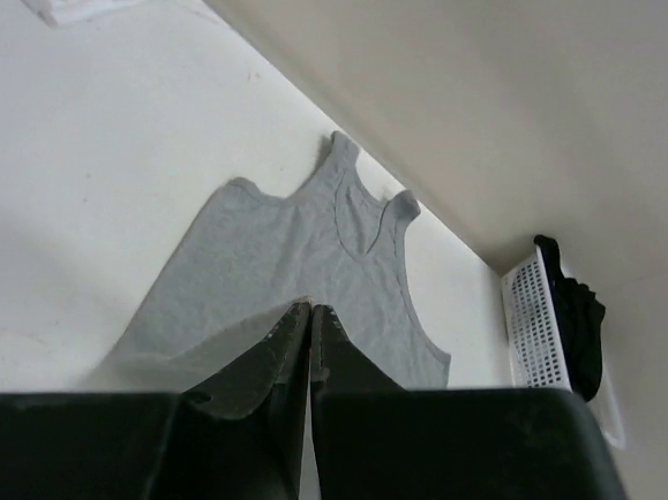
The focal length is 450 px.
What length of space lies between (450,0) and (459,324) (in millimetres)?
474

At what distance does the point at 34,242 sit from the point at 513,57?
0.617m

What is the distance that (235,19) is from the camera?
62.4 cm

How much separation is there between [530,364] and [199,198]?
25.13 inches

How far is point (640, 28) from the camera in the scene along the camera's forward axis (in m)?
0.579

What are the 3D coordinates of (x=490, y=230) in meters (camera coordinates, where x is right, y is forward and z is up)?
(0.312, 0.901, 0.037)

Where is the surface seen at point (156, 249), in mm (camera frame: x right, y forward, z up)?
(-157, 393, 0)

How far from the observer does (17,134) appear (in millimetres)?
345

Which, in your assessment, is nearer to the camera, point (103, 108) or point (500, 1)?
point (103, 108)

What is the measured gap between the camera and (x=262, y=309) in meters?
0.453

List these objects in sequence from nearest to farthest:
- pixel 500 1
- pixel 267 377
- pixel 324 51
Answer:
pixel 267 377, pixel 500 1, pixel 324 51

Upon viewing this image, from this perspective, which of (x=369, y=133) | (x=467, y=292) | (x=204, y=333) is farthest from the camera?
(x=467, y=292)

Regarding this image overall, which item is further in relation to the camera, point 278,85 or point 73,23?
point 278,85

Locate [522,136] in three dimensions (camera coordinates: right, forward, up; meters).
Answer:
(0.299, 0.724, 0.180)

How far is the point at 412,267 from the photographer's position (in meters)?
0.704

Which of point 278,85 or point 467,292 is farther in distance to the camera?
point 467,292

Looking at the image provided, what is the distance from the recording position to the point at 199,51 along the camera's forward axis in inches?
21.26

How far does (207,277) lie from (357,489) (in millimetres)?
409

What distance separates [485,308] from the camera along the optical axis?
83.7cm

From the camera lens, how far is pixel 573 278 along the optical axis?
0.877 meters

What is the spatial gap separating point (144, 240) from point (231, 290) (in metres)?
0.093

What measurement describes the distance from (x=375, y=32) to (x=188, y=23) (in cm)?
24.9

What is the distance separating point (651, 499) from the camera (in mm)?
746
